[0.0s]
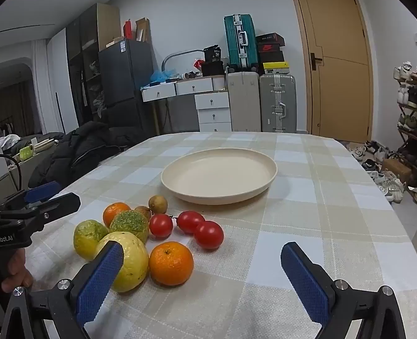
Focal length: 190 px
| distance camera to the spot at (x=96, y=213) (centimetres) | 29.0 |
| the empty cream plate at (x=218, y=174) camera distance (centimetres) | 36.4 |
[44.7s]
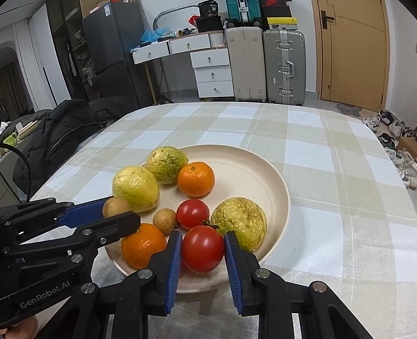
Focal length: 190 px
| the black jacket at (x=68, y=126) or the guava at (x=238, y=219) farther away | black jacket |
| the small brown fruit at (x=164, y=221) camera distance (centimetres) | 17.6 |
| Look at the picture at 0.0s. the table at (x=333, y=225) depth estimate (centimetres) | 20.3 |
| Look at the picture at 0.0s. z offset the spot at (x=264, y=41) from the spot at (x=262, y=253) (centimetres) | 134.1 |
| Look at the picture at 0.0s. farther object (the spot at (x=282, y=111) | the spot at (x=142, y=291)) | spot at (x=282, y=111) |
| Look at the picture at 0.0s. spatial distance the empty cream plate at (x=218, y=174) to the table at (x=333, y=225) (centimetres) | 22.4 |
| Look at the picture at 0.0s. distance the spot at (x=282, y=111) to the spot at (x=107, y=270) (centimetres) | 173.9 |
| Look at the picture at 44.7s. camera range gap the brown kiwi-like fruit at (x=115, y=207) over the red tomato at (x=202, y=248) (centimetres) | 5.2 |
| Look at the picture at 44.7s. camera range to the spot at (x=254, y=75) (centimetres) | 143.2 |
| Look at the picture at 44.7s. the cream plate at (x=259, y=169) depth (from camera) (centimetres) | 23.1 |
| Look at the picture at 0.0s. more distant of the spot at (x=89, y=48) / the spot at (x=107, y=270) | spot at (x=89, y=48) |
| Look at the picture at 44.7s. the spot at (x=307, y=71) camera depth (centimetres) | 147.0 |
